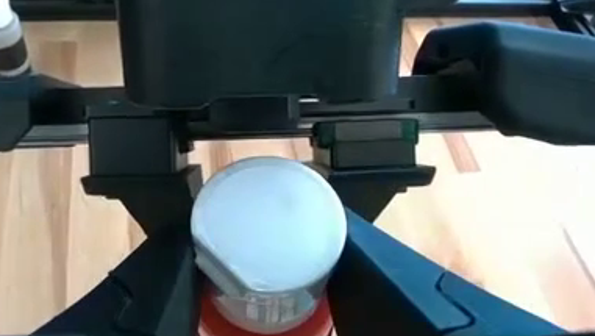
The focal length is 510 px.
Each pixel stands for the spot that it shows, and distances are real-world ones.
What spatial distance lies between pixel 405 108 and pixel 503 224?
33.0 centimetres

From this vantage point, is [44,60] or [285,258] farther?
[44,60]

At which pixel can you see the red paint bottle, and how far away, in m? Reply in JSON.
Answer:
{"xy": [266, 325], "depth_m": 0.095}

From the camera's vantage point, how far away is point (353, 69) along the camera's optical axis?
0.085 m

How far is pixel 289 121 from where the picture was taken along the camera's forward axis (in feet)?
0.465

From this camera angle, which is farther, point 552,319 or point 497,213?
point 497,213

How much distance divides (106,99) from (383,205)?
0.274 feet

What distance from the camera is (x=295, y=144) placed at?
459mm

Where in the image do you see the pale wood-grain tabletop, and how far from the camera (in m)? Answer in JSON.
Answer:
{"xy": [477, 232], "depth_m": 0.437}

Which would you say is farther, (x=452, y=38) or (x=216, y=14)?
(x=452, y=38)

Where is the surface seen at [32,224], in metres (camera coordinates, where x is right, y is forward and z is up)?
(-0.194, 0.352, -0.042)

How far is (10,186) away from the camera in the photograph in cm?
36.4

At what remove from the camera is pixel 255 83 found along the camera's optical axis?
0.274 ft

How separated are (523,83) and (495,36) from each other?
14mm

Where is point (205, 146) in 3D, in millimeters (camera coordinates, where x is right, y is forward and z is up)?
(-79, 425, 19)

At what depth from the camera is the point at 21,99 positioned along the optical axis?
0.402 feet

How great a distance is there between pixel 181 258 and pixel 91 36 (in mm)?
451

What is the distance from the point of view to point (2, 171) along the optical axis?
36.9 centimetres

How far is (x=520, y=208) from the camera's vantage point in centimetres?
46.1
